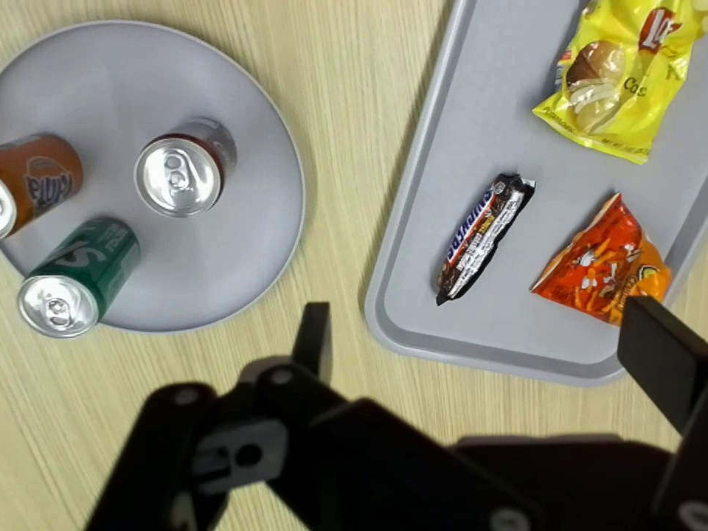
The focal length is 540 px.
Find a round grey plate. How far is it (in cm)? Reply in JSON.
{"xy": [215, 287], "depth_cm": 49.8}
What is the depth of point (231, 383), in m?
0.544
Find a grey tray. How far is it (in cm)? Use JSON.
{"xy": [407, 214], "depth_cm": 48.5}
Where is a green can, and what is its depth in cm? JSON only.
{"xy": [82, 273], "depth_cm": 38.1}
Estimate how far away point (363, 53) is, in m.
0.439
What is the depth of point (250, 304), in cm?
49.4
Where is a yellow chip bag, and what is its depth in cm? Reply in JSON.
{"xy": [625, 80], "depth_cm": 42.8}
